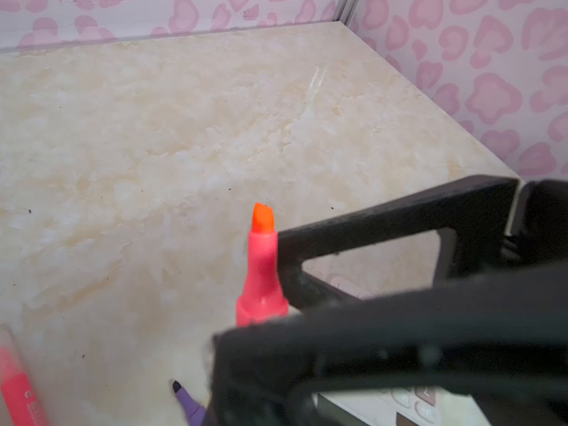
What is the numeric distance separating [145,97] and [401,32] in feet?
1.884

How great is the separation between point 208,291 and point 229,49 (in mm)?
415

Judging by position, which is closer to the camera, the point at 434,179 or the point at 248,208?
the point at 248,208

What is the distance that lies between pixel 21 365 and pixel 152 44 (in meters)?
0.442

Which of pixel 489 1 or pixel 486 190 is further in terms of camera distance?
pixel 489 1

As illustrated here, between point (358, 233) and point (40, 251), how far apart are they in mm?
296

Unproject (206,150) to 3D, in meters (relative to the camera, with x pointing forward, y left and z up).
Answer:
(0.389, 0.100, 0.075)

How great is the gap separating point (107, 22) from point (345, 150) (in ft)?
1.368

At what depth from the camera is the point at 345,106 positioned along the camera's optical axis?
538 mm

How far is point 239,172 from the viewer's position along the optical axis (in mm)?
386

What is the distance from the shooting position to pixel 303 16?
705 mm

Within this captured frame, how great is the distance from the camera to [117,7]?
0.458 m

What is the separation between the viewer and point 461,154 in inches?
21.97

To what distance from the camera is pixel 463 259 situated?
0.103 m

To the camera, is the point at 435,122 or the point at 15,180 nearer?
the point at 15,180

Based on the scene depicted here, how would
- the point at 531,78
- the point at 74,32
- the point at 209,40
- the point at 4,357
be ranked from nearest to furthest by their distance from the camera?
the point at 4,357 → the point at 74,32 → the point at 209,40 → the point at 531,78

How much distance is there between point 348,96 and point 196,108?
0.913 feet

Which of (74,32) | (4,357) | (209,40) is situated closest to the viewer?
(4,357)

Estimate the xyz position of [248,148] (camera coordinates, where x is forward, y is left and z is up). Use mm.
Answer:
(414, 49, 81)

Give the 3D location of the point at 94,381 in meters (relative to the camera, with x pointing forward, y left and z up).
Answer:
(0.230, 0.145, -0.120)

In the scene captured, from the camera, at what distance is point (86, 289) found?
26.1cm

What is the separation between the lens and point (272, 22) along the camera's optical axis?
66.3 centimetres

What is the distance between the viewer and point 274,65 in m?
0.544
